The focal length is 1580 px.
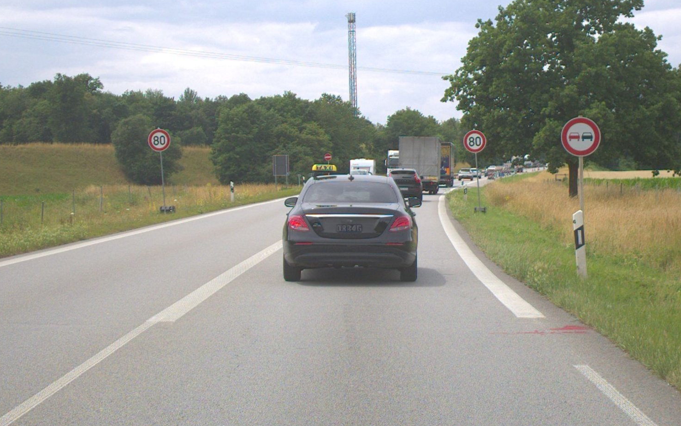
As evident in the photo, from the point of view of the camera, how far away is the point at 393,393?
418 inches

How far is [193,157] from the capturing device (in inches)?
2100

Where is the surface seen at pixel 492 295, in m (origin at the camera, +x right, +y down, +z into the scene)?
(1.84, 1.00, 19.17)

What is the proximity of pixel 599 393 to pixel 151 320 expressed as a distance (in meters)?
6.21

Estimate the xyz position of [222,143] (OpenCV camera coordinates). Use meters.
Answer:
(-4.01, -2.32, 53.56)

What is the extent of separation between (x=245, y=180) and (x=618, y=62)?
702 inches

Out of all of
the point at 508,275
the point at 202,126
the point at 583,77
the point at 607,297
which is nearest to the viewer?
the point at 607,297

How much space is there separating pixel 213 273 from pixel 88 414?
13642mm

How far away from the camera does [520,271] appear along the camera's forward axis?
2358cm

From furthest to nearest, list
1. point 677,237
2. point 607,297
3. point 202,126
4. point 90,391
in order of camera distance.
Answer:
point 202,126
point 677,237
point 607,297
point 90,391

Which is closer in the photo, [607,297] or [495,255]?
[607,297]

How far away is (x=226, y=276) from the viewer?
2216 cm

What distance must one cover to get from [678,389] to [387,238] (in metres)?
9.19

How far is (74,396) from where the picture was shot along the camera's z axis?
10.5 metres

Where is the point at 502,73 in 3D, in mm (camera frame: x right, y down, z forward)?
(7768, -6659, 75676)

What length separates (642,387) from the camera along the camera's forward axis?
11.0m

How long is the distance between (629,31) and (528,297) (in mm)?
56008

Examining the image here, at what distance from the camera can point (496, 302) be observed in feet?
58.9

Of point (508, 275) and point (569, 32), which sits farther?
point (569, 32)

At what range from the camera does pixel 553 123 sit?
239ft

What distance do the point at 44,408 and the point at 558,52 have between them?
6415 centimetres

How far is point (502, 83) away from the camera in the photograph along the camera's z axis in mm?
75093

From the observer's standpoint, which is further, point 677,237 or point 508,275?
point 677,237
